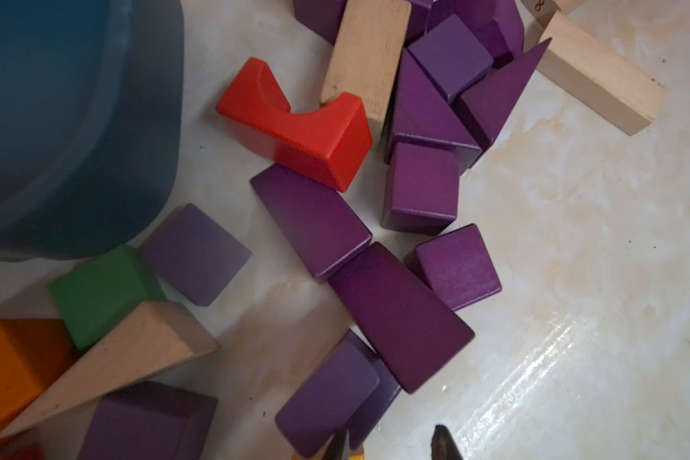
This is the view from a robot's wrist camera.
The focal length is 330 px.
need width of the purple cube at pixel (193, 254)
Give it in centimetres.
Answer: about 3.5 centimetres
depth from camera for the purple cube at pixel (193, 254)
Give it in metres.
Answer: about 0.137 metres
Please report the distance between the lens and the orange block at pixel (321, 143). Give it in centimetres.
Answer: about 12.6 centimetres
